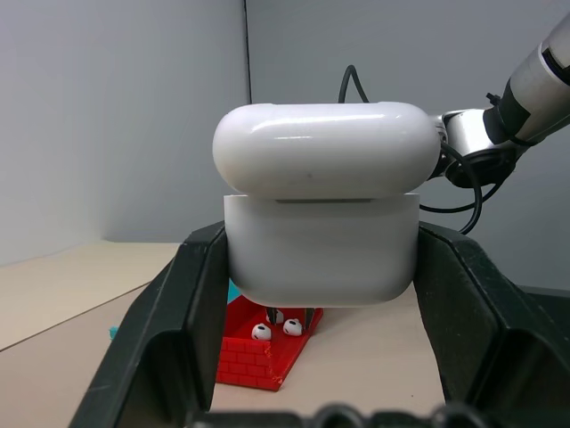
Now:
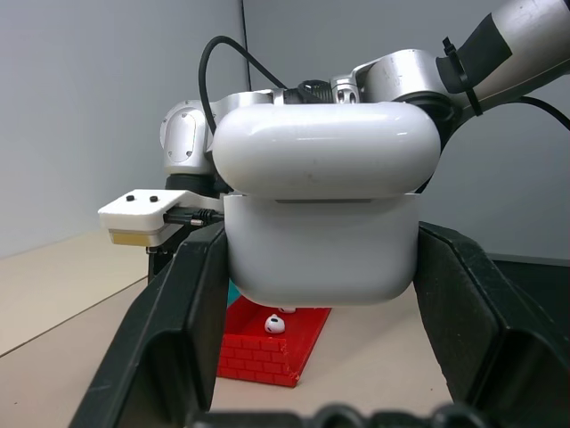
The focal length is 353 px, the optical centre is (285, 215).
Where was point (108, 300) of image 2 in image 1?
[102, 307]
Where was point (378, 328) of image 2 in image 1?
[364, 340]
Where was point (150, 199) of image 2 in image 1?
moved
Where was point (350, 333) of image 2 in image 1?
[336, 343]
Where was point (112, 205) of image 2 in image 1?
moved
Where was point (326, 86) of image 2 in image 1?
hidden
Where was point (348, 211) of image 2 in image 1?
moved
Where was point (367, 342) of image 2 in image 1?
[351, 352]
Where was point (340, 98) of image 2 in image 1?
hidden
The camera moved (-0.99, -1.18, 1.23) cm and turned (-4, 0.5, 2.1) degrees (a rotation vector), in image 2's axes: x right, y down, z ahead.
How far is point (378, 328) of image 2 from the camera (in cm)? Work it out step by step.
Same point in image 1: (364, 340)
Lens distortion: small
Without the rotation = (364, 340) rotated by (4, -0.5, -2.1) degrees = (363, 310)
Disparity in y = 310 - 328 = -18 px
Pixels from centre = 310 - 215 = 95 px
Depth = (focal length × move down - pixels from centre × move ahead) / disparity = (353 × (-1.18) - 95 × 1.23) / (-18) = (-416.54 - 116.85) / (-18) = -533.39 / (-18) = 29.6 cm
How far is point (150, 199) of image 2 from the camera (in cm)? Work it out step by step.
Same point in image 1: it moved, so can't triangulate
Estimated depth ≈ 22.7 cm
